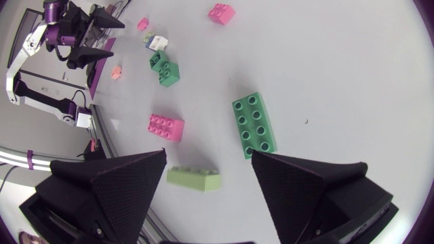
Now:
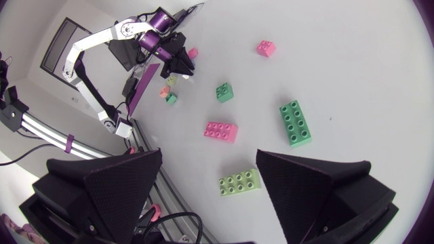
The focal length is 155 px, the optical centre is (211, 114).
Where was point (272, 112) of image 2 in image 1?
[225, 103]
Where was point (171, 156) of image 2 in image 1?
[125, 149]
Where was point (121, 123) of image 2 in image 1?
[79, 114]
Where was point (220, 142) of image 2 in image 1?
[167, 138]
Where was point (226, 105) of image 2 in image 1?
[171, 90]
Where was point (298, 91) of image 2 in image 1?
[261, 75]
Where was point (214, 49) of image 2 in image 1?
[164, 18]
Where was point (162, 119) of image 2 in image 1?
[115, 105]
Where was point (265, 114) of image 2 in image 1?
[216, 106]
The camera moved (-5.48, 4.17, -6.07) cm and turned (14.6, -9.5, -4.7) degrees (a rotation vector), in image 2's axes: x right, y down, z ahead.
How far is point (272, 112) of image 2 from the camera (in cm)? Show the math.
Match in image 1: (225, 103)
Lens distortion: small
Corrected for the turn = (225, 103) rotated by (-14.6, 9.5, 4.7) degrees = (251, 146)
Parallax in y = 146 − 112 = 34 px
Pixels from centre = 146 − 114 = 32 px
Depth = (focal length × move down − pixels from centre × move ahead) / parallax = (155 × 4.17 − 32 × (-6.07)) / 34 = (646.35 − (-194.24)) / 34 = 840.59 / 34 = 24.7 cm
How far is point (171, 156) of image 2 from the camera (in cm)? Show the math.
Match in image 1: (125, 149)
Lens distortion: too large to triangulate
Depth by eye ≈ 38.0 cm
